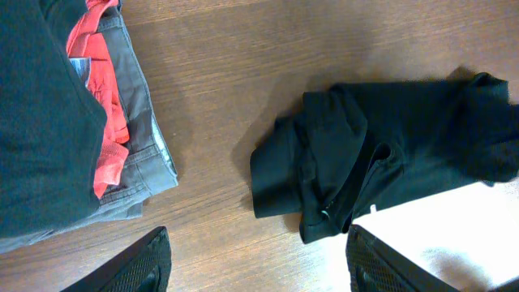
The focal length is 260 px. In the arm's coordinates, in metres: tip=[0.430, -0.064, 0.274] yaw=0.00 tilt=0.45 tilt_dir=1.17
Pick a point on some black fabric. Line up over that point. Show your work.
Black fabric: pixel (386, 143)
Where the gripper would land: (222, 161)
Gap right in the image ≈ 0.233 m
Gap up in the image ≈ 0.029 m
Image right, in the arm's axes = (cos(yaw), sin(yaw)) = (cos(0.00), sin(0.00)) = (1.000, 0.000)
Image up, in the arm's axes = (-sin(yaw), cos(yaw)) = (0.000, 1.000)
Move = gap right × image right + gap up × image up = 0.233 × (1.000, 0.000) + 0.029 × (0.000, 1.000) = (0.233, 0.029) m
Goal = tip + move = (0.430, -0.064) + (0.233, 0.029) = (0.663, -0.035) m
Length of the move = √(0.233² + 0.029²) = 0.235 m
Lined up already (within 0.02 m)? 0.235 ≥ 0.02, so no
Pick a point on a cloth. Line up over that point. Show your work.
Cloth: pixel (85, 44)
Where the gripper would land: (222, 161)
Gap right in the image ≈ -0.148 m
Gap up in the image ≈ 0.131 m
Image right, in the arm's axes = (cos(yaw), sin(yaw)) = (cos(0.00), sin(0.00)) = (1.000, 0.000)
Image up, in the arm's axes = (-sin(yaw), cos(yaw)) = (0.000, 1.000)
Move = gap right × image right + gap up × image up = -0.148 × (1.000, 0.000) + 0.131 × (0.000, 1.000) = (-0.148, 0.131) m
Goal = tip + move = (0.430, -0.064) + (-0.148, 0.131) = (0.282, 0.067) m
Length of the move = √((-0.148)² + 0.131²) = 0.198 m
Lined up already (within 0.02 m)? 0.198 ≥ 0.02, so no
